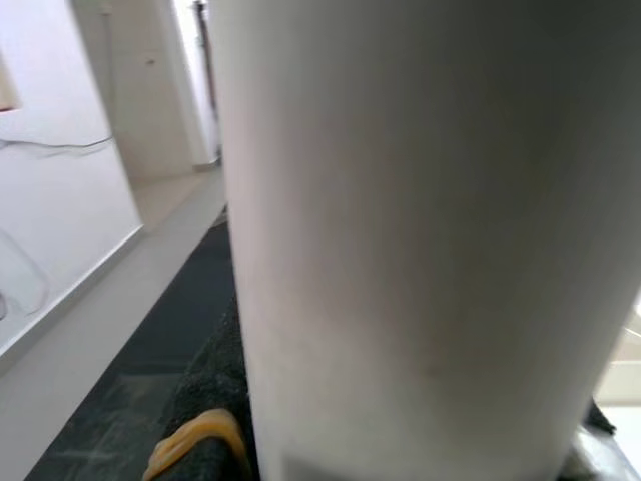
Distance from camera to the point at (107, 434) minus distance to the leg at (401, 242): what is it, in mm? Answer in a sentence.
The depth gap between the leg at (401, 242) and the farther point at (107, 434) is 250 millimetres.
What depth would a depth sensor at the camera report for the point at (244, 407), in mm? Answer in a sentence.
Measured from the camera, the point at (244, 407) is 65 millimetres away.
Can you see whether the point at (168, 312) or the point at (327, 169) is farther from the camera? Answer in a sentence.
Looking at the point at (168, 312) and the point at (327, 169), the one further back is the point at (168, 312).
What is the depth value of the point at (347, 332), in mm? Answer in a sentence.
The camera sees the point at (347, 332) at a depth of 49 millimetres.
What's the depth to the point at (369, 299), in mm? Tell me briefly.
The scene depth at the point at (369, 299) is 46 millimetres.
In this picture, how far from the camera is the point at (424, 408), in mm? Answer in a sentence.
Looking through the camera, the point at (424, 408) is about 52 millimetres away.
